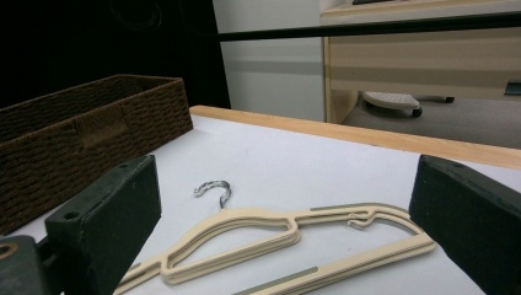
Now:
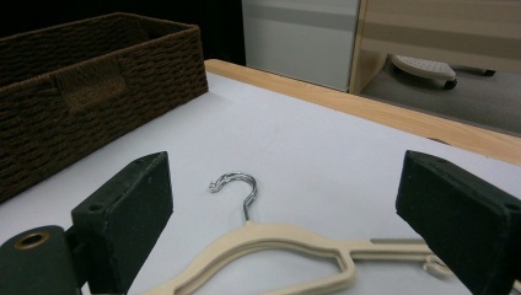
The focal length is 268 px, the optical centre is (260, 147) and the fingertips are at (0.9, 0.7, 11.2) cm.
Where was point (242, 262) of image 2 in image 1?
[218, 236]
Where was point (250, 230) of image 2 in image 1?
[223, 214]
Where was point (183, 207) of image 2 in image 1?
[174, 208]
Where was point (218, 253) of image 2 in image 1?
[200, 230]
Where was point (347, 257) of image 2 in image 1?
[292, 221]
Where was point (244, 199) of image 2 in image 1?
[220, 197]
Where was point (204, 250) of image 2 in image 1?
[190, 231]
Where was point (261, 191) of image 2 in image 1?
[234, 192]
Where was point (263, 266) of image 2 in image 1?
[234, 237]
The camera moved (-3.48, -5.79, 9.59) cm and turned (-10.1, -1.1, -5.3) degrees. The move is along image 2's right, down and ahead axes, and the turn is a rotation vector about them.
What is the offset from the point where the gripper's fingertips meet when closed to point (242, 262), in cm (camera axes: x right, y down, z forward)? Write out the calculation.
In image 1: (218, 236)
Lens distortion: small
Corrected for the turn = (218, 236) rotated by (10.1, 1.1, 5.3) degrees = (219, 182)
Disparity in y = 182 - 262 = -80 px
Pixels from centre = 182 - 147 = 35 px
Depth = (focal length * move down - pixels from centre * move ahead) / disparity = (268 * (-5.79) - 35 * 9.59) / (-80) = (-1551.72 - 335.65) / (-80) = -1887.37 / (-80) = 23.6 cm
Right of the camera = (x - centre x) * depth / focal length = (242 - 260) * 23.6 / 268 = -1.6 cm
Down from the camera = (y - centre y) * depth / focal length = (262 - 147) * 23.6 / 268 = 10.1 cm
From the fingertips = (right, down, depth) - fingertips = (-1.6, 10.1, 23.6) - (0.9, 0.7, 11.2) = (-2.5, 9.4, 12.4) cm
Between the fingers? no
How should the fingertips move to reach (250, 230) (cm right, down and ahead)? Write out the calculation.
In image 1: (223, 214)
Lens distortion: small
Corrected for the turn = (223, 214) rotated by (10.1, 1.1, 5.3) degrees = (225, 162)
Disparity in y = 162 - 230 = -68 px
Pixels from centre = 162 - 147 = 15 px
Depth = (focal length * move down - pixels from centre * move ahead) / disparity = (268 * (-5.79) - 15 * 9.59) / (-68) = (-1551.72 - 143.85) / (-68) = -1695.57 / (-68) = 24.9 cm
Right of the camera = (x - centre x) * depth / focal length = (250 - 260) * 24.9 / 268 = -0.9 cm
Down from the camera = (y - centre y) * depth / focal length = (230 - 147) * 24.9 / 268 = 7.7 cm
From the fingertips = (right, down, depth) - fingertips = (-0.9, 7.7, 24.9) - (0.9, 0.7, 11.2) = (-1.8, 7.0, 13.7) cm
Between the fingers? no
